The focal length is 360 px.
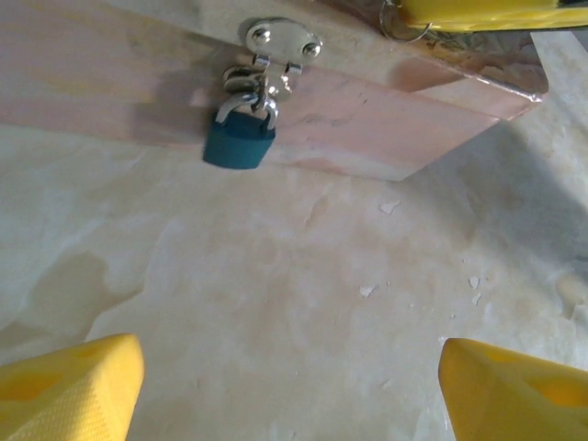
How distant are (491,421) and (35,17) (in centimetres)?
14.2

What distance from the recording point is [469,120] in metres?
0.155

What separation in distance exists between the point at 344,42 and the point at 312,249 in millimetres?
95

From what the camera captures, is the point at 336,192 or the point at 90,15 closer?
the point at 90,15

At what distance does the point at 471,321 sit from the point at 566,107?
0.292 m

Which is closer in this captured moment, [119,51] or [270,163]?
[119,51]

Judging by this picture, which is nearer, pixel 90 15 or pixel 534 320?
pixel 90 15

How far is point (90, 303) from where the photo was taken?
12.6cm

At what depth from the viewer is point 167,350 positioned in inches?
5.21

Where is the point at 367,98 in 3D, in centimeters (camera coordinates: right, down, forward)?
(3.0, -4.7, 13.5)

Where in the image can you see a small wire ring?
[401, 23]

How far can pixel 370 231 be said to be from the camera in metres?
0.194

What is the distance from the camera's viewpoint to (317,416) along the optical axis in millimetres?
149

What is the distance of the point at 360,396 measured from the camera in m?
0.160

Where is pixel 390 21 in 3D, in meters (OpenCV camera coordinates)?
(0.030, -0.060, 0.106)

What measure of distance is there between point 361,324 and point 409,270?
0.150ft

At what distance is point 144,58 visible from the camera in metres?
0.108

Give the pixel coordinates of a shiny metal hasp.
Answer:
[282, 41]

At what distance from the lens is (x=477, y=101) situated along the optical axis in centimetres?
13.9
